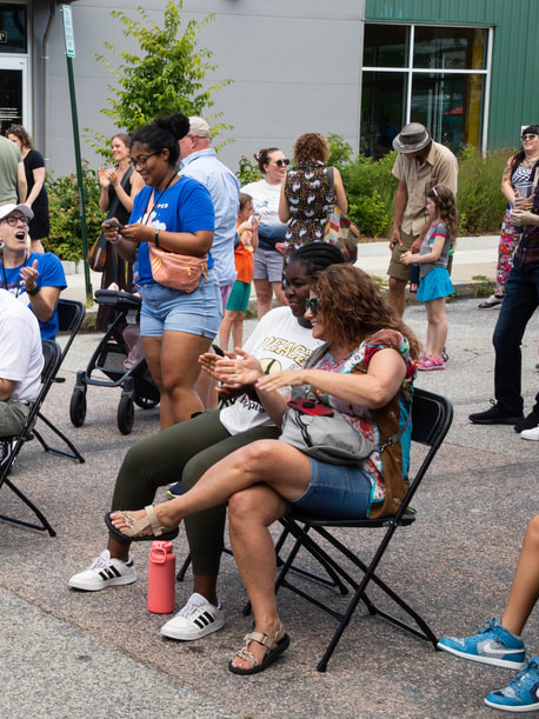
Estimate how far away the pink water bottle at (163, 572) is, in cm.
410.2
